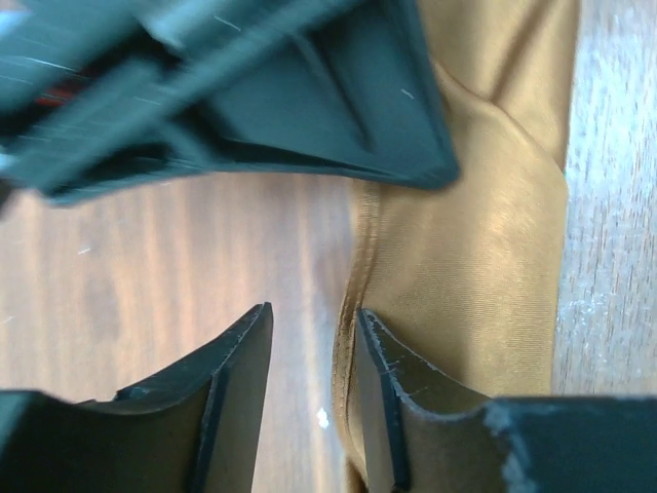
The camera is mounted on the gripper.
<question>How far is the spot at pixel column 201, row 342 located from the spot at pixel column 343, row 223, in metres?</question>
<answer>The distance is about 0.10 metres.</answer>
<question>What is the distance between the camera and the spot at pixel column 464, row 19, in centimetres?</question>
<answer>It's about 14 centimetres away.</answer>
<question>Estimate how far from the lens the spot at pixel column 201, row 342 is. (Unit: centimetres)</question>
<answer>It's about 21 centimetres away.</answer>
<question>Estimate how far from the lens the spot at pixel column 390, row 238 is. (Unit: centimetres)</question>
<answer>16 centimetres or so.</answer>
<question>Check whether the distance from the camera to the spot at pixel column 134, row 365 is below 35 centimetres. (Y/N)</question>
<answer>Y.</answer>
